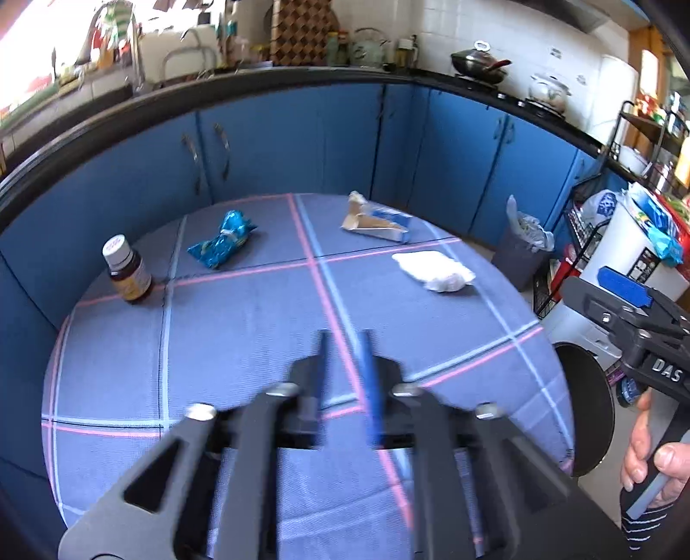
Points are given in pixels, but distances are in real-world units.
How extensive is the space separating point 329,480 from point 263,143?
556 millimetres

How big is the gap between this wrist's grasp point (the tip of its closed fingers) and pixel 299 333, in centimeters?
10.7

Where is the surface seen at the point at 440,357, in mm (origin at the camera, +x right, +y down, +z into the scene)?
(86, 72, 220)

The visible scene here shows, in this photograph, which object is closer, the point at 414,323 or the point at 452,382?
the point at 452,382

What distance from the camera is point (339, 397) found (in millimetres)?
192

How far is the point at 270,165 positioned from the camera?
530 mm

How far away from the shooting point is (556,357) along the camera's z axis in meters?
0.218

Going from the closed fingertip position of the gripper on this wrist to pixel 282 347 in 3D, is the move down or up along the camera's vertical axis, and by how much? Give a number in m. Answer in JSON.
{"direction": "down", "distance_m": 0.026}

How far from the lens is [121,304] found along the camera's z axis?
223 millimetres

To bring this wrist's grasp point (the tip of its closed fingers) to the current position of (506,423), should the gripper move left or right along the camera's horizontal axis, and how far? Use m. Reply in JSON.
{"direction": "right", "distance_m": 0.047}

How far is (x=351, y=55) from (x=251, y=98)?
1.084m

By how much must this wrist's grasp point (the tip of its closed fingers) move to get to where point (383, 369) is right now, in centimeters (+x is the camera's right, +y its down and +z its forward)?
(1.4, -0.1, -3.8)

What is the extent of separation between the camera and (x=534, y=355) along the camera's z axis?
22.1 cm

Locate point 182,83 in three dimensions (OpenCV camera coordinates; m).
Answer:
(-0.514, -0.616, 0.557)

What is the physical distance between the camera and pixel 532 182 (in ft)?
3.177

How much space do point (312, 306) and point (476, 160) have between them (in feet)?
3.934

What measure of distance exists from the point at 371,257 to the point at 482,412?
248 millimetres

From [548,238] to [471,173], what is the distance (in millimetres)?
484

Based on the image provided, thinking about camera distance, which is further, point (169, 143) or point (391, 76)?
point (391, 76)

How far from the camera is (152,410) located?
0.519 ft

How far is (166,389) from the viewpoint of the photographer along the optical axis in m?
0.174

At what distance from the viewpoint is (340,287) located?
10.65 inches

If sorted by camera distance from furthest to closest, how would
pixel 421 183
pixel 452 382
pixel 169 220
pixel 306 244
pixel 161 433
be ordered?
pixel 421 183 → pixel 169 220 → pixel 306 244 → pixel 452 382 → pixel 161 433

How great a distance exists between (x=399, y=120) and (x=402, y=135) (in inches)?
4.27

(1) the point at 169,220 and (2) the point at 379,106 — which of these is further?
(2) the point at 379,106

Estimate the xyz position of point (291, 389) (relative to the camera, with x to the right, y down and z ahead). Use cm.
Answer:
(-1.7, 3.6, 7.9)

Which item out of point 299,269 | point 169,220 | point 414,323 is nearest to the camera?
point 414,323
